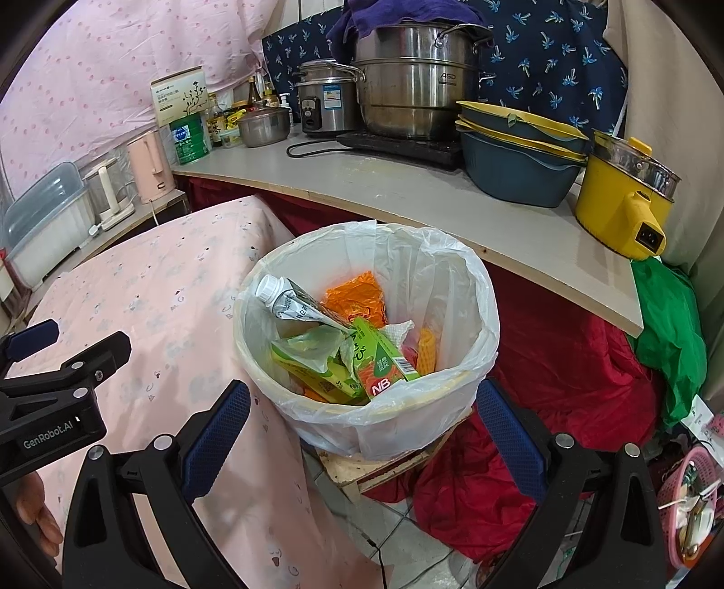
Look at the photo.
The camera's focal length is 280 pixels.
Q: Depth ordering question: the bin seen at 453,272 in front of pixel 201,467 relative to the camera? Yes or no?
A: No
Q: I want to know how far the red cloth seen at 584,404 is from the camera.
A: Roughly 0.385 m
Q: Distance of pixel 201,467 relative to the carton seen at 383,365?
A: Roughly 0.233 m
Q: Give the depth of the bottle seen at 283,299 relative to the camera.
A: Roughly 0.272 m
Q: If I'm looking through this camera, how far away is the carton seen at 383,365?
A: Roughly 0.283 m
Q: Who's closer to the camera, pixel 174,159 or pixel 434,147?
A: Pixel 434,147
